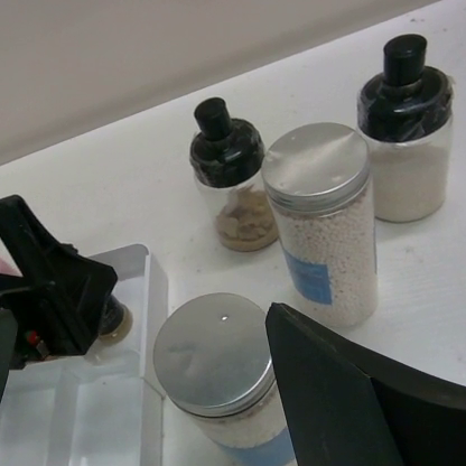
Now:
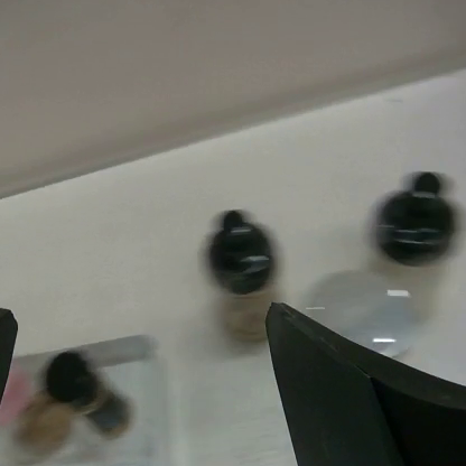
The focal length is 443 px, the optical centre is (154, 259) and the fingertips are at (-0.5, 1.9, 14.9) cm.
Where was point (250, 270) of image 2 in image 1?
[231, 157]
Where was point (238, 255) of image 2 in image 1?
[220, 145]
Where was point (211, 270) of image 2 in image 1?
[197, 164]
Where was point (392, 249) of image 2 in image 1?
[377, 127]
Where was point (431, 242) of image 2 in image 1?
[418, 107]
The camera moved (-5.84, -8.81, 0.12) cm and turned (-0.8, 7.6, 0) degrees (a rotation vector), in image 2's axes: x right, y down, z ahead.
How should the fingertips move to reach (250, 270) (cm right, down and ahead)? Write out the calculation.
Same point in image 1: (231, 157)
Lens distortion: small
Without the rotation = (231, 157) rotated by (0.8, -7.6, 0) degrees = (172, 152)
Parallax in y = 152 - 270 = -118 px
Pixels from centre = 152 - 259 = -107 px
Depth = (focal length × move down - pixels from centre × move ahead) / parallax = (443 × (-8.81) - (-107) × 0.12) / (-118) = (-3902.83 - (-12.84)) / (-118) = -3889.99 / (-118) = 33.0 cm
Right of the camera = (x - centre x) × depth / focal length = (250 - 154) × 33.0 / 443 = 7.2 cm
Down from the camera = (y - centre y) × depth / focal length = (270 - 259) × 33.0 / 443 = 0.8 cm
From the fingertips = (right, down, depth) - fingertips = (7.2, 0.8, 33.0) - (-0.5, 1.9, 14.9) = (7.7, -1.1, 18.1) cm
Would closing now pinch that exact spot? no
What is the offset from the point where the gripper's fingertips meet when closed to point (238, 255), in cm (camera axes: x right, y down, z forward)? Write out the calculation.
Same point in image 1: (220, 145)
Lens distortion: small
Without the rotation = (220, 145) rotated by (0.8, -7.6, 0) degrees = (161, 140)
Parallax in y = 140 - 255 = -115 px
Pixels from centre = 140 - 259 = -119 px
Depth = (focal length × move down - pixels from centre × move ahead) / parallax = (443 × (-8.81) - (-119) × 0.12) / (-115) = (-3902.83 - (-14.28)) / (-115) = -3888.55 / (-115) = 33.8 cm
Right of the camera = (x - centre x) × depth / focal length = (238 - 154) × 33.8 / 443 = 6.4 cm
Down from the camera = (y - centre y) × depth / focal length = (255 - 259) × 33.8 / 443 = -0.3 cm
From the fingertips = (right, down, depth) - fingertips = (6.4, -0.3, 33.8) - (-0.5, 1.9, 14.9) = (6.9, -2.2, 18.9) cm
Would closing now pinch that exact spot? no
